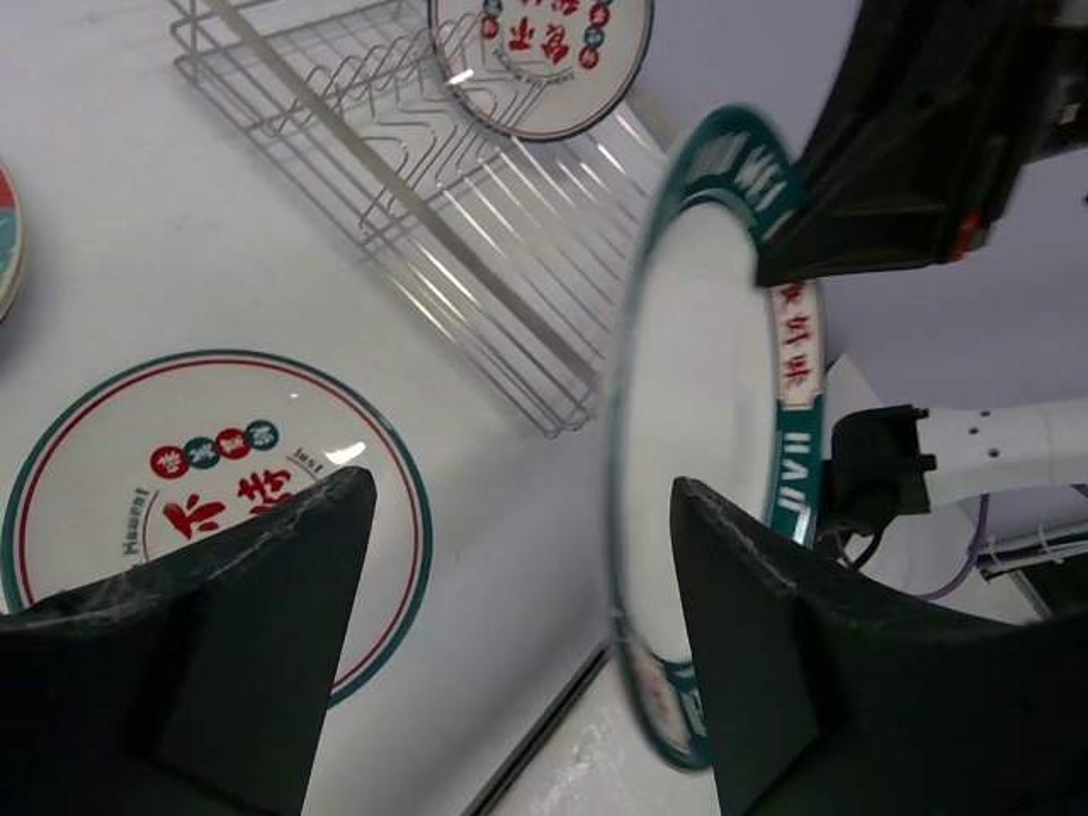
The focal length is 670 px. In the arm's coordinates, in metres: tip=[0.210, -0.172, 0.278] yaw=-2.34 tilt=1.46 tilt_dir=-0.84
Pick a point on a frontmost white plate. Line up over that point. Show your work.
Frontmost white plate: at (716, 403)
Spot straight below the gripper: (258, 673)
Gap right in the picture ≈ 0.101 m
Gap up in the picture ≈ 0.073 m
Picture right, in the arm's axes = (cos(yaw), sin(yaw)) = (cos(-2.34), sin(-2.34)) = (-0.696, -0.718)
Picture up, in the arm's axes = (-sin(yaw), cos(yaw)) = (0.718, -0.696)
Move = gap right × picture right + gap up × picture up = 0.101 × (-0.696, -0.718) + 0.073 × (0.718, -0.696) = (-0.018, -0.123) m
Target = tip + move = (0.210, -0.172) + (-0.018, -0.123) = (0.192, -0.295) m
Distance to move = √((-0.018)² + (-0.123)²) = 0.124 m
Lined up to begin with (within 0.02 m)? 0.124 ≥ 0.02, so no
